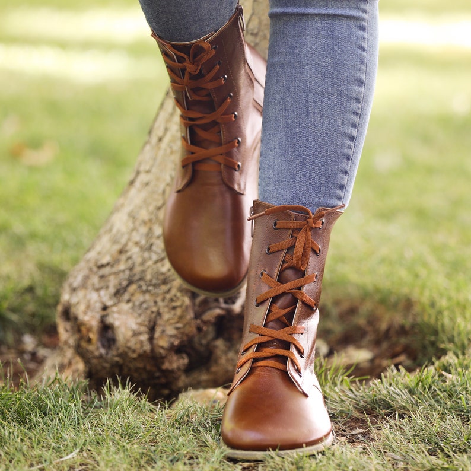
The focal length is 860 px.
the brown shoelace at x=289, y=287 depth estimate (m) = 0.775
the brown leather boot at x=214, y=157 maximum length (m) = 0.297
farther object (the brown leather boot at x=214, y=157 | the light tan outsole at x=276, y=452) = brown leather boot
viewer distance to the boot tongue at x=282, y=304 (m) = 0.780
